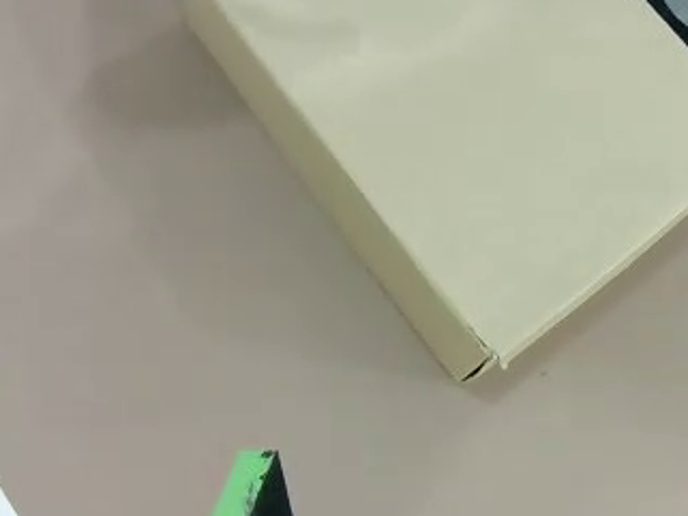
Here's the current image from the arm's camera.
[request] the depth at the box @ (x=455, y=97) (cm)? Round it. Answer in JSON.
[reply] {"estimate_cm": 41}
[request] Work out how far the spot at (x=333, y=165) is from the box @ (x=455, y=97). Give it in cm. Round it. Answer in JSON.
[reply] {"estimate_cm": 8}
[request] Straight-line distance, the spot at (x=208, y=116) to the spot at (x=328, y=309) (cm)? Round it. Answer in JSON.
[reply] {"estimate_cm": 16}
[request] What is the depth value of the spot at (x=491, y=206) (cm)? Round it. Answer in JSON.
[reply] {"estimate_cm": 39}
[request] i need the depth for the spot at (x=178, y=11)
Give it in cm. Round it. Answer in JSON.
[reply] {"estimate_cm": 56}
[request] I need to know: is the spot at (x=191, y=412) nearer the camera than the spot at (x=498, y=24) is? Answer in JSON.
[reply] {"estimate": false}
